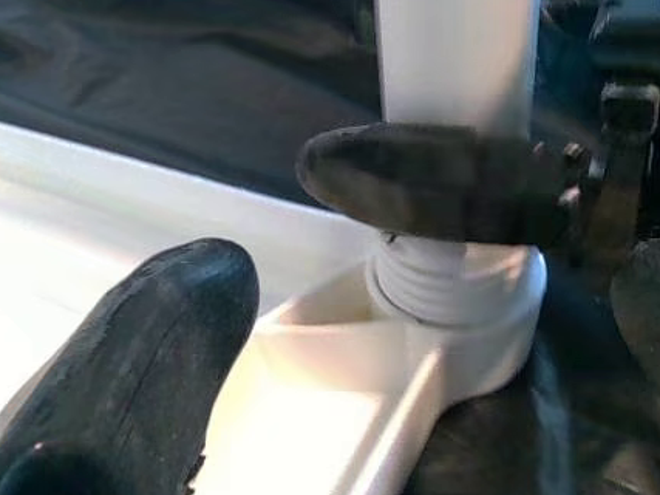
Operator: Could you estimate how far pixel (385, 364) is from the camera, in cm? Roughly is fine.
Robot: around 19 centimeters
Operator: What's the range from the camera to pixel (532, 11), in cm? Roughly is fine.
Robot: around 14 centimeters
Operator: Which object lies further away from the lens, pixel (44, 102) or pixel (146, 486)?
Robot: pixel (44, 102)
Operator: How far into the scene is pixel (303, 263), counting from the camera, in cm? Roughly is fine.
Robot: around 23 centimeters
